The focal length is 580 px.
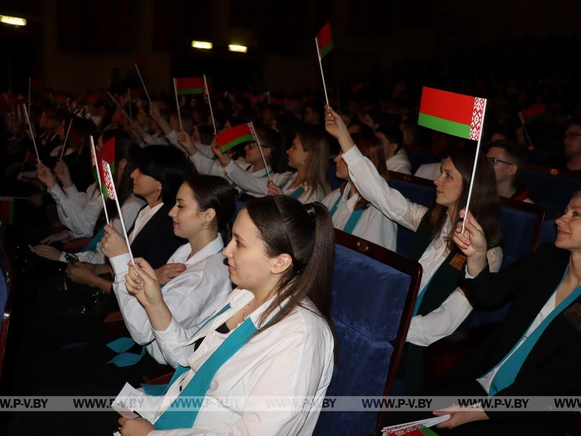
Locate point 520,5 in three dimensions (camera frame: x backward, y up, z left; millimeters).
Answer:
(-17222, 6389, -6935)

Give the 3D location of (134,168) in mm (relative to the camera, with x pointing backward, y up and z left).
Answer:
(-3200, 276, 861)

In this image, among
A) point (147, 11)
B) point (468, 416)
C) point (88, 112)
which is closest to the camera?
point (468, 416)

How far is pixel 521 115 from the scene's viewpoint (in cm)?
555

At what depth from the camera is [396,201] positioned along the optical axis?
2.73 m

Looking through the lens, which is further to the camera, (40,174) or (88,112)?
(88,112)

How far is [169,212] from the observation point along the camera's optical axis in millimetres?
2433

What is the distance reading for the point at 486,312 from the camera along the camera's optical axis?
2431 millimetres

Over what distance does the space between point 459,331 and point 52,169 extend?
4.45m

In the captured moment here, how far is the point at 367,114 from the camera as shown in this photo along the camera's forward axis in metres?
5.92

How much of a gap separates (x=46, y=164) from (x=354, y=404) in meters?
4.82

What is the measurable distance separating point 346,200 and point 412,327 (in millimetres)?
1103

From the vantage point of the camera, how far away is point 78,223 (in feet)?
11.5

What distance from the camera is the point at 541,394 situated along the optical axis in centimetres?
175

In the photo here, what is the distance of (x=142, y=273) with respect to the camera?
1.65m

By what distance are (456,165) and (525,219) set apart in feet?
1.25

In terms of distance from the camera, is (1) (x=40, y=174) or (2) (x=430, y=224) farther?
(1) (x=40, y=174)

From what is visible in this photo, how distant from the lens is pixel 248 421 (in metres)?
1.27

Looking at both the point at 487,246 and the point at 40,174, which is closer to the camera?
the point at 487,246

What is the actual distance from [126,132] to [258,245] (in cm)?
282

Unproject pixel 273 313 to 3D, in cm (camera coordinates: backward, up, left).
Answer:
(-144, -24, 4)

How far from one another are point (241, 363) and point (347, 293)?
46cm

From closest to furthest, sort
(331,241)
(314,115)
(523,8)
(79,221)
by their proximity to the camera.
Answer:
1. (331,241)
2. (79,221)
3. (314,115)
4. (523,8)
